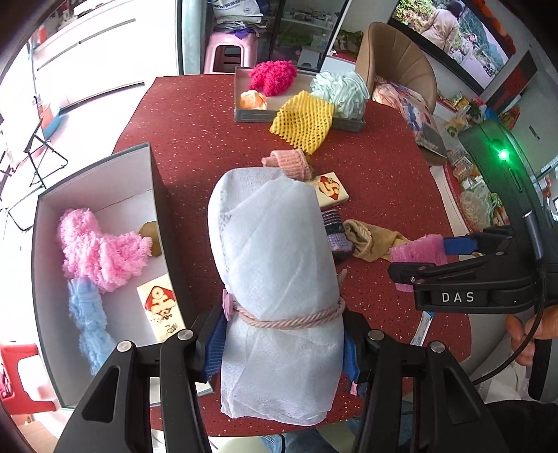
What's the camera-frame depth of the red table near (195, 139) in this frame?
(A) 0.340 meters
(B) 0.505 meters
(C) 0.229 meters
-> (A)
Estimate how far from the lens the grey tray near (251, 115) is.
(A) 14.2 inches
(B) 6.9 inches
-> (A)
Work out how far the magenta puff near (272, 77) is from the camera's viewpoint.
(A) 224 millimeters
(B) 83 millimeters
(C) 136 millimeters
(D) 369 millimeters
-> (D)
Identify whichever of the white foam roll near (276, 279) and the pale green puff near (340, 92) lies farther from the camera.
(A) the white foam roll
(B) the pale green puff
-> (B)
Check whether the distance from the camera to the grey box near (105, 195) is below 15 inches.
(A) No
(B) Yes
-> (B)
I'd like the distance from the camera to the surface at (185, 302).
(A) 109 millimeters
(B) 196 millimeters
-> (B)
